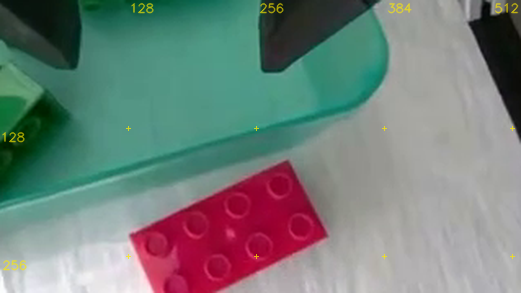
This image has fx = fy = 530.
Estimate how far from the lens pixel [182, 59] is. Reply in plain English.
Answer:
The distance between the lens and pixel [182, 59] is 22.5 cm.
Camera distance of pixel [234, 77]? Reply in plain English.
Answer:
In camera coordinates, pixel [234, 77] has a depth of 22.5 cm.
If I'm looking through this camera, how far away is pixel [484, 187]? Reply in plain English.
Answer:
The photo places pixel [484, 187] at a depth of 22.3 cm.
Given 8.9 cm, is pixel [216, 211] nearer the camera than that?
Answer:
no
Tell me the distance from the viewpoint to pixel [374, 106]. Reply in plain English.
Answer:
From the viewpoint of this photo, pixel [374, 106] is 22.8 cm away.
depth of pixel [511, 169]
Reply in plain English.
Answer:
The depth of pixel [511, 169] is 22.6 cm.
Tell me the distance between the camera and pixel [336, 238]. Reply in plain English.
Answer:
Pixel [336, 238] has a depth from the camera of 21.3 cm.
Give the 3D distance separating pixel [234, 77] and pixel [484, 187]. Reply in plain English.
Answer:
distance from pixel [234, 77] to pixel [484, 187] is roughly 11.2 cm
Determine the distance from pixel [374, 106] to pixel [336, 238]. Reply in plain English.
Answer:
In the real scene, pixel [374, 106] and pixel [336, 238] are separated by 5.8 cm, point to point.
